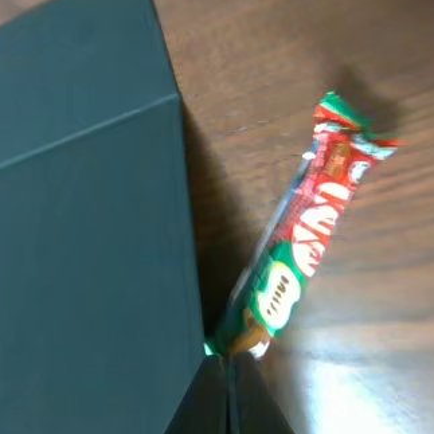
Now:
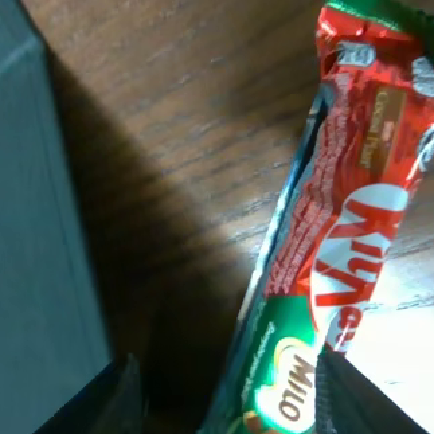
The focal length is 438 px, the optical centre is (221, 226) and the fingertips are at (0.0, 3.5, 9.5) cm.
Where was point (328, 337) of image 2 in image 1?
[301, 265]
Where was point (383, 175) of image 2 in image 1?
[337, 180]
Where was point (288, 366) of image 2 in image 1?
[276, 282]
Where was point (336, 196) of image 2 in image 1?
[315, 187]
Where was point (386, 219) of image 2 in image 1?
[337, 203]
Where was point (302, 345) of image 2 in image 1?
[287, 269]
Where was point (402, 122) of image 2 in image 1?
[348, 158]
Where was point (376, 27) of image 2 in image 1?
[342, 118]
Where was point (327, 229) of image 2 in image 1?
[308, 203]
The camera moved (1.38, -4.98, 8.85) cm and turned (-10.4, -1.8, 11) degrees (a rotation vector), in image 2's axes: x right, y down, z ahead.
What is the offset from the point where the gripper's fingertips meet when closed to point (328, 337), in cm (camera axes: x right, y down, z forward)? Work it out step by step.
Same point in image 1: (301, 265)
Lens distortion: small
Corrected for the turn = (301, 265) rotated by (10.4, 1.8, -11) degrees = (314, 168)
Disparity in y = 168 - 337 = -169 px
Pixels from centre = 168 - 226 = -58 px
Depth = (focal length * move down - pixels from centre * move ahead) / disparity = (438 * (-4.98) - (-58) * 8.85) / (-169) = (-2181.24 - (-513.3)) / (-169) = -1667.94 / (-169) = 9.9 cm
Right of the camera = (x - centre x) * depth / focal length = (328 - 221) * 9.9 / 438 = 2.4 cm
Down from the camera = (y - centre y) * depth / focal length = (337 - 226) * 9.9 / 438 = 2.5 cm
Offset = (right, down, depth) - fingertips = (2.4, 2.5, 9.9) - (0.0, 3.5, 9.5) = (2.4, -1.0, 0.4) cm
Between the fingers? maybe
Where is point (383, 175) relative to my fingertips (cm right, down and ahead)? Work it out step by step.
Same point in image 1: (337, 180)
Lens distortion: small
Corrected for the turn = (337, 180) rotated by (10.4, 1.8, -11) degrees = (338, 73)
Disparity in y = 73 - 175 = -102 px
Pixels from centre = 73 - 226 = -153 px
Depth = (focal length * move down - pixels from centre * move ahead) / disparity = (438 * (-4.98) - (-153) * 8.85) / (-102) = (-2181.24 - (-1354.05)) / (-102) = -827.19 / (-102) = 8.1 cm
Right of the camera = (x - centre x) * depth / focal length = (383 - 221) * 8.1 / 438 = 3.0 cm
Down from the camera = (y - centre y) * depth / focal length = (175 - 226) * 8.1 / 438 = -0.9 cm
Offset = (right, down, depth) - fingertips = (3.0, -0.9, 8.1) - (0.0, 3.5, 9.5) = (3.0, -4.4, -1.4) cm
Between the fingers? no
